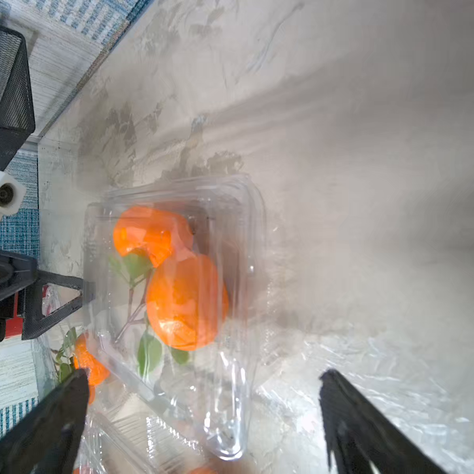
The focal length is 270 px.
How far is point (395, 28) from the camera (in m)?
0.13
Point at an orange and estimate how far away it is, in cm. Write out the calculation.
Pixel: (187, 310)
Opposite edges: (147, 308), (227, 296)
Span in pixels = √((227 − 147)² + (308 − 296)²) = 81 px
Actual span ≈ 6.0 cm
Depth = focal length × actual span / span in pixels = 270 × 6.0 / 81 = 20.0 cm
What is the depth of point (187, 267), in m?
0.19
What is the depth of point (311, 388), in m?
0.16
